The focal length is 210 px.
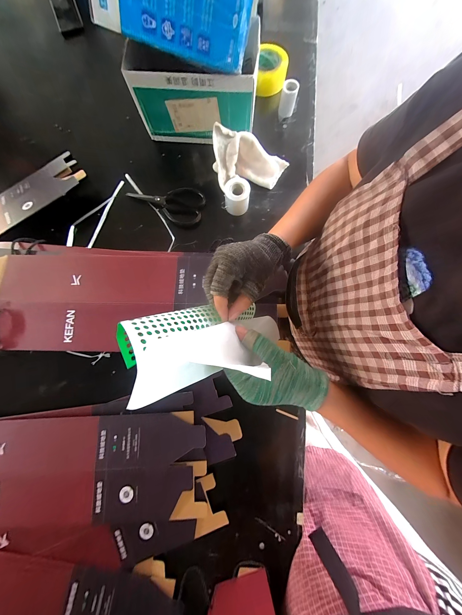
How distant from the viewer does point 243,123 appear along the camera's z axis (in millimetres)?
553

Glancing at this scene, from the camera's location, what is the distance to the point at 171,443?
1.448 feet

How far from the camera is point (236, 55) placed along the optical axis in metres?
0.41

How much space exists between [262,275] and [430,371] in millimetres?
177

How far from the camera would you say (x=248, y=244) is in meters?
0.25

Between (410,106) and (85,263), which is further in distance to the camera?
(85,263)

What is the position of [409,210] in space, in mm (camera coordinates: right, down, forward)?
(159, -87, 186)

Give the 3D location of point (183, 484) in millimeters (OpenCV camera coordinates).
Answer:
(-96, 362, 425)

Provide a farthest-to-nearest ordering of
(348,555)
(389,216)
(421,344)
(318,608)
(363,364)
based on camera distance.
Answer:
(348,555)
(318,608)
(363,364)
(389,216)
(421,344)

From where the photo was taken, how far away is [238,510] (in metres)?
0.45

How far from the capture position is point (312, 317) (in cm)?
31.3

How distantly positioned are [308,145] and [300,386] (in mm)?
696

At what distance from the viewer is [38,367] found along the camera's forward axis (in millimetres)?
507

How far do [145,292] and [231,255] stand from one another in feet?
0.83

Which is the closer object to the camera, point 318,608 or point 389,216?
point 389,216

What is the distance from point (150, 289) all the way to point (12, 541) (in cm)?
58.3

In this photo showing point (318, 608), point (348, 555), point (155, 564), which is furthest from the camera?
point (155, 564)

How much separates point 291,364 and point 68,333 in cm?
42.8

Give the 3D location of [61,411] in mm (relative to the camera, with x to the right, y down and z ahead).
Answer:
(-380, 234, 469)

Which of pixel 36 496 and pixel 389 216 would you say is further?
pixel 36 496

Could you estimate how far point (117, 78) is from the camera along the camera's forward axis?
0.77 metres

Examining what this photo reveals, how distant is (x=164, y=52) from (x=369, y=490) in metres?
1.08

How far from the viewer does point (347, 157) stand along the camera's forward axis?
0.33 m
